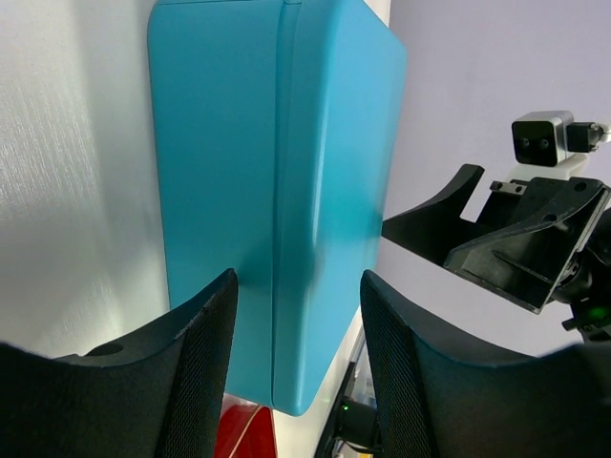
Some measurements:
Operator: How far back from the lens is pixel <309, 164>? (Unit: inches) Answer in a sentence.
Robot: The range from the camera to pixel <309, 164> is 4.9 inches.
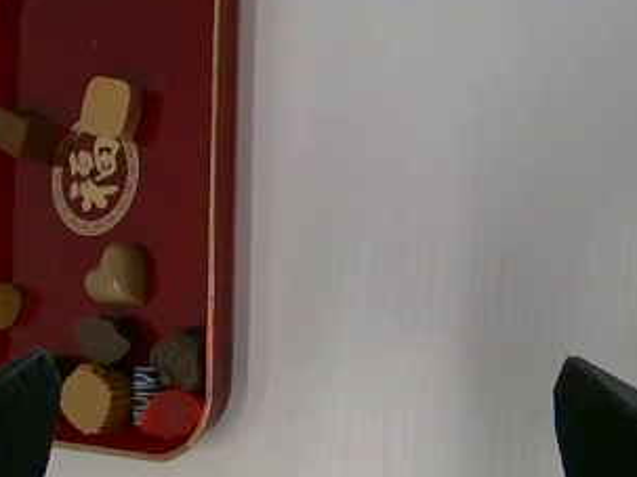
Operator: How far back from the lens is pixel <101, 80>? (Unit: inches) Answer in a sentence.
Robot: The range from the camera to pixel <101, 80> is 14.2 inches.
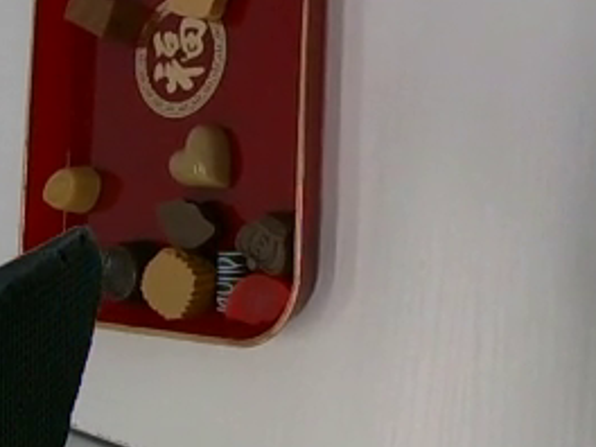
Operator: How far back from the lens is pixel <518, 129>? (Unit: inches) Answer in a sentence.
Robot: The range from the camera to pixel <518, 129> is 11.7 inches.
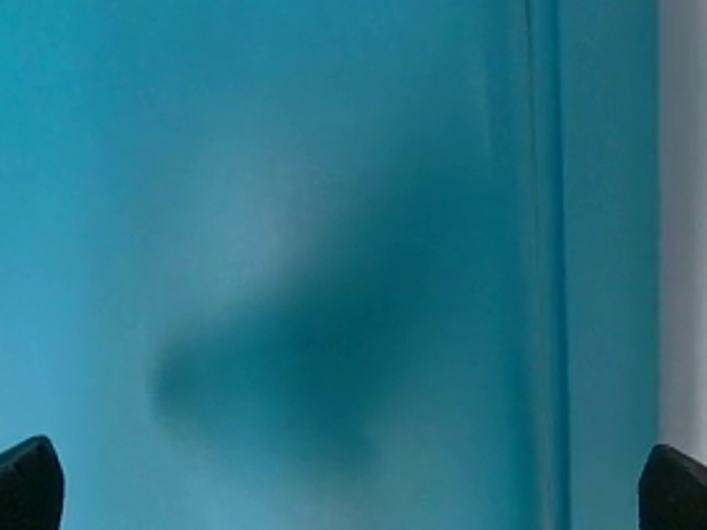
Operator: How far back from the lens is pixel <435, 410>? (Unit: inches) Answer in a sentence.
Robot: The range from the camera to pixel <435, 410> is 5.9 inches.
